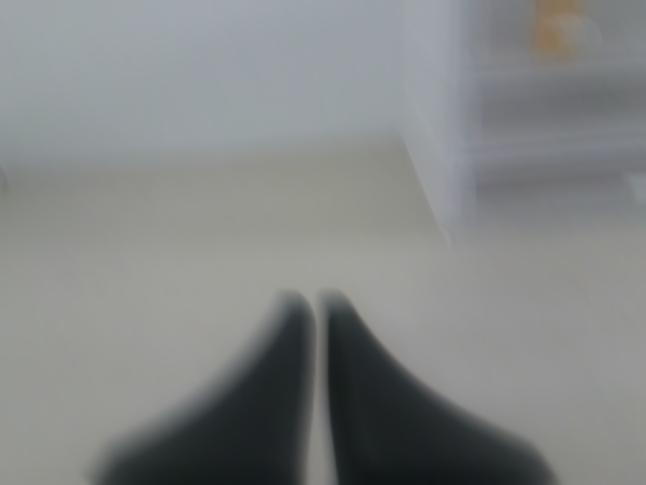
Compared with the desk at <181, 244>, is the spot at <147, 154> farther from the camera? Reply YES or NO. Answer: YES
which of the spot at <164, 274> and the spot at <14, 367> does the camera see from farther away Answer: spot at <164, 274>
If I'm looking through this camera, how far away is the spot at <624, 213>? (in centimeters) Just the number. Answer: 47.2
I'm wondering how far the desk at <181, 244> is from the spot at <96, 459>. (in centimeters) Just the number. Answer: 23.6
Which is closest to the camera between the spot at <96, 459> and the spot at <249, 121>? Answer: spot at <96, 459>
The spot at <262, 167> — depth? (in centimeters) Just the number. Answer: 65.3
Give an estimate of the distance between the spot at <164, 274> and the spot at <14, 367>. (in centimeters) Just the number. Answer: 13.6
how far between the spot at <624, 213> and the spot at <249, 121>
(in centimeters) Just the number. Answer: 45.2
